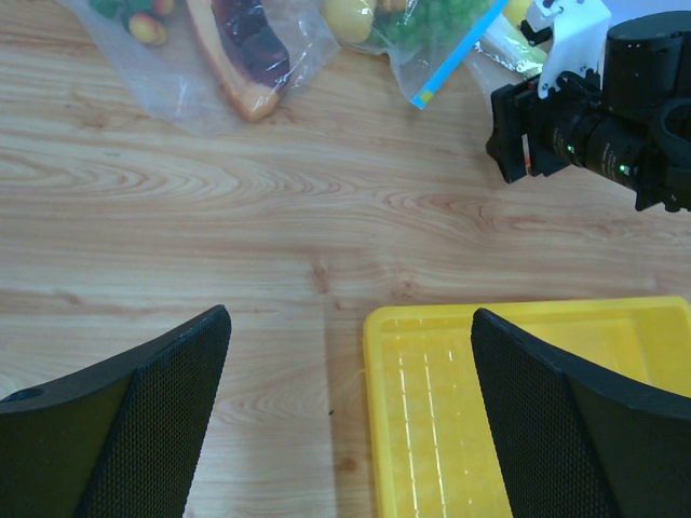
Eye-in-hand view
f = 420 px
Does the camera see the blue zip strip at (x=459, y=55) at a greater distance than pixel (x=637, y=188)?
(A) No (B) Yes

B

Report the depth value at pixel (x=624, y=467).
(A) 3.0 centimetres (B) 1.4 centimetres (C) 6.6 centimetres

C

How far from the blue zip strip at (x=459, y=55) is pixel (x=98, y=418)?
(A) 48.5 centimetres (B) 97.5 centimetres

A

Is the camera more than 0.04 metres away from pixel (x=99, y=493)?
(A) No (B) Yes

B

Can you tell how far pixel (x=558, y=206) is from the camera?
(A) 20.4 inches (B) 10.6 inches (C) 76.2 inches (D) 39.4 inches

A

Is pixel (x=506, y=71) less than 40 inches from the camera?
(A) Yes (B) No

A

